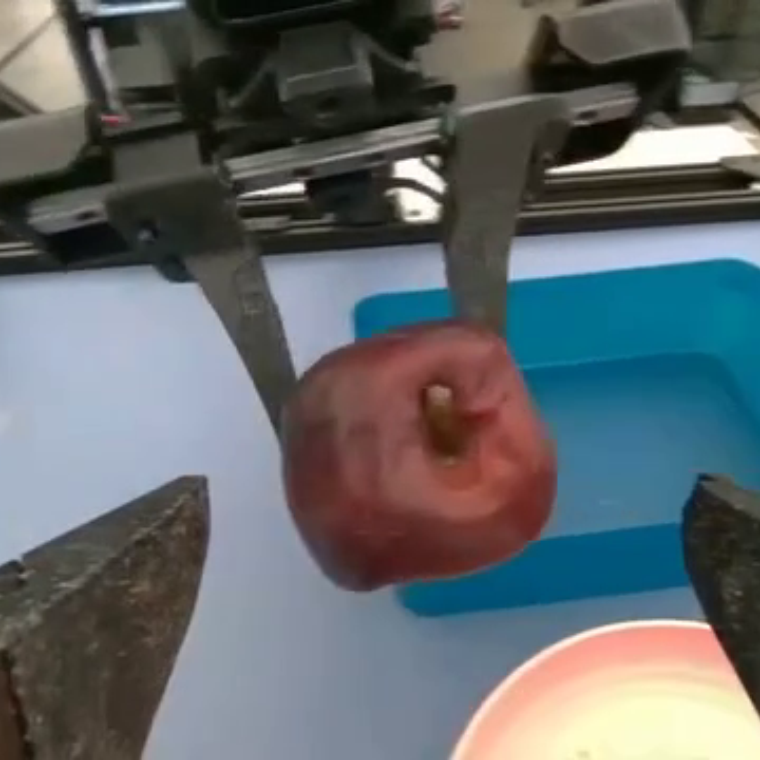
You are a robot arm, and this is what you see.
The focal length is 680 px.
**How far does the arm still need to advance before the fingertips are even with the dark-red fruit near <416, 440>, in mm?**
29

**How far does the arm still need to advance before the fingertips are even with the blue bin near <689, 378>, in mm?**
314

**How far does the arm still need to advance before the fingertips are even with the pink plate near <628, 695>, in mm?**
117

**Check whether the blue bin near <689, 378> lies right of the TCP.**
Yep

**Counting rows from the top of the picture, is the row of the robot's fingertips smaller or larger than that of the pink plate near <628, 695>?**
Smaller

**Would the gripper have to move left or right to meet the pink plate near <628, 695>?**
right

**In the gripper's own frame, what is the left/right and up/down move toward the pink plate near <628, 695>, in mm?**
92 to the right; 159 down

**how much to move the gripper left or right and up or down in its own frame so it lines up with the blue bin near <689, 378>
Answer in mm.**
190 to the right; 94 down

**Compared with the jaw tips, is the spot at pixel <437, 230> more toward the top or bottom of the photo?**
Top

